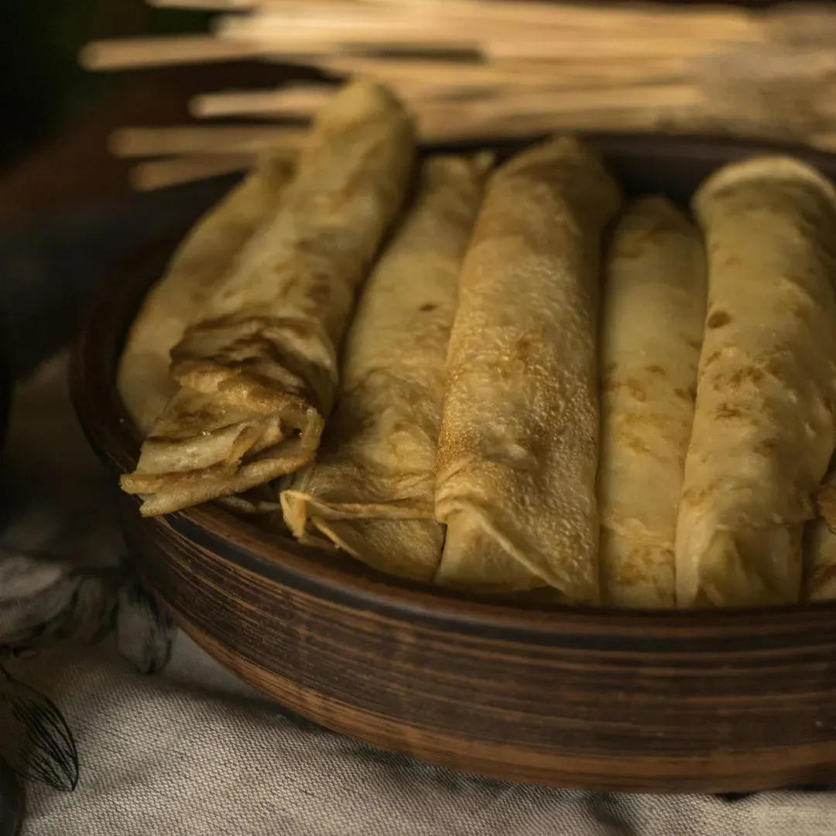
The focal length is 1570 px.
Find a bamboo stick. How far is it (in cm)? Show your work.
Location: (201, 140)
Edges: (107, 142), (303, 135)
Size in the image = sqrt((303 - 107)^2 + (142 - 135)^2) = 196 px
Actual size ≈ 7.6 cm
Distance = focal length * actual size / size in the image = 1570 * 7.6 / 196 = 60.9 cm
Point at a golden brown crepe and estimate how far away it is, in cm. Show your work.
Location: (525, 382)
Edges: (505, 592), (546, 144)
Size in the image = sqrt((546 - 505)^2 + (592 - 144)^2) = 450 px
Actual size ≈ 10.6 cm
Distance = focal length * actual size / size in the image = 1570 * 10.6 / 450 = 37.0 cm
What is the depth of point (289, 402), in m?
0.357
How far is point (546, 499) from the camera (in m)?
0.355
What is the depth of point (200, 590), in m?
0.367
